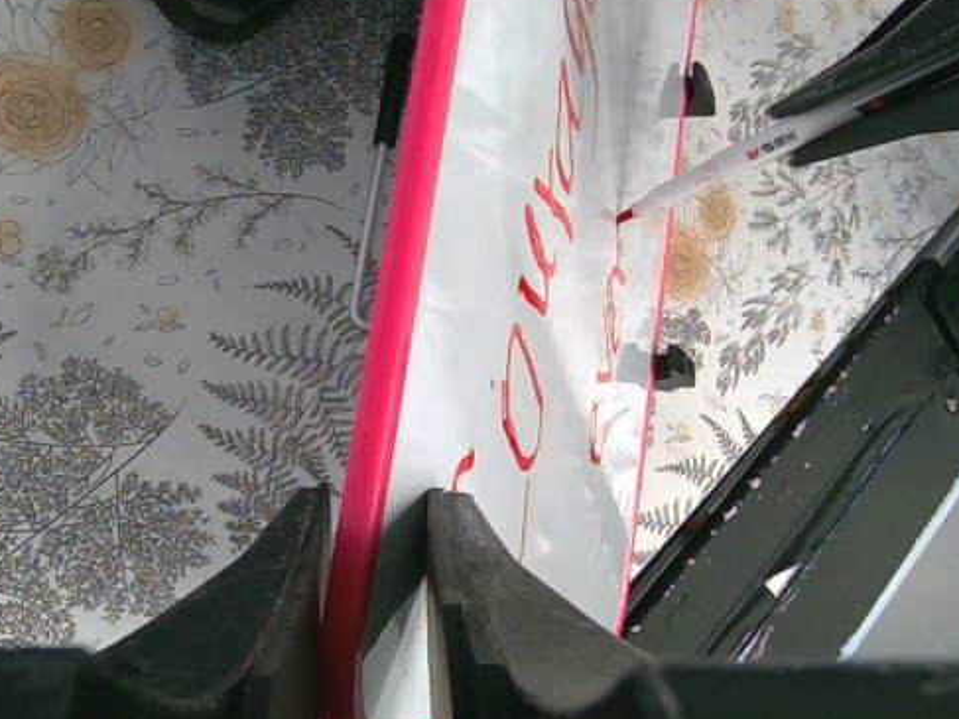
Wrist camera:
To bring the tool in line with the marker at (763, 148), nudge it right.
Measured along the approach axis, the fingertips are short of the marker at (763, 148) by 14.9 cm.
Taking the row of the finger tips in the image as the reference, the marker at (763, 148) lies above it.
